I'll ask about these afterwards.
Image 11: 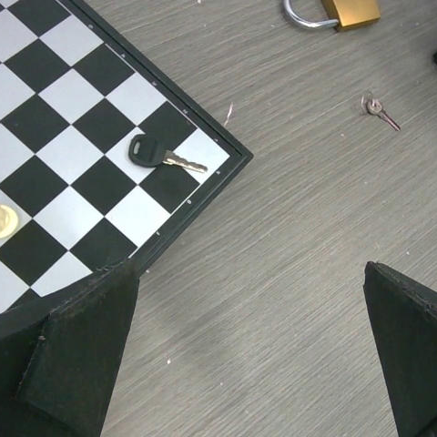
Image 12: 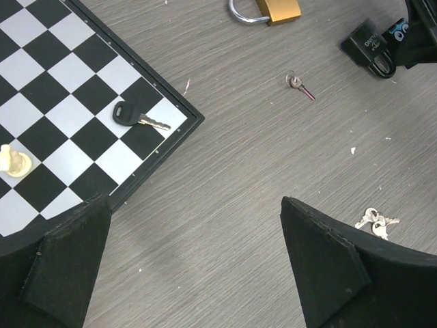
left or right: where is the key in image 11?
left
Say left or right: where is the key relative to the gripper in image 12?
left
